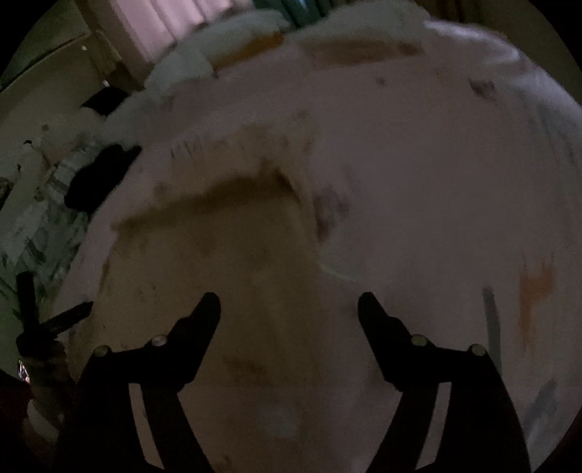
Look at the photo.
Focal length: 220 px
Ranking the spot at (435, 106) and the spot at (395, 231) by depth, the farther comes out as the spot at (435, 106).
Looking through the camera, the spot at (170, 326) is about 0.163 m away.
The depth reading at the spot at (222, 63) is 0.528 m.
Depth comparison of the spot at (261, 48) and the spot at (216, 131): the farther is the spot at (261, 48).
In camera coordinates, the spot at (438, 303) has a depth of 0.106 m.
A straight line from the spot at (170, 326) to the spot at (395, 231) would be 0.195 m long.
